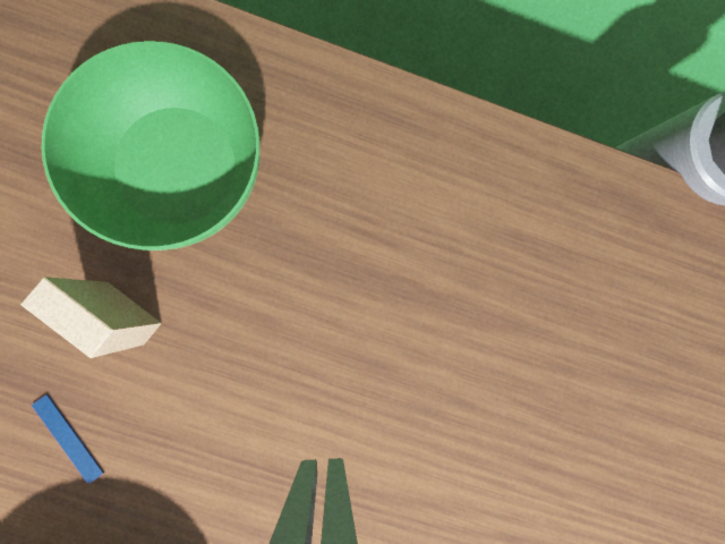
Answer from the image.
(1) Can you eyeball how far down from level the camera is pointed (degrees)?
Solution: 84°.
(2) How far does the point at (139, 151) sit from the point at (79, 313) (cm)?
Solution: 14.4 cm.
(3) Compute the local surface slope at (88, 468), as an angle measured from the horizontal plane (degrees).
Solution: 0°.
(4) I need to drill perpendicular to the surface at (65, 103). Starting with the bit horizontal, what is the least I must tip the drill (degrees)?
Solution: 5°.
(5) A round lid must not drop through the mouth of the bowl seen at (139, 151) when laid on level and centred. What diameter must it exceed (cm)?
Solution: 13.1 cm.
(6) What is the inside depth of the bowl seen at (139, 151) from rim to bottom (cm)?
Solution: 5.1 cm.
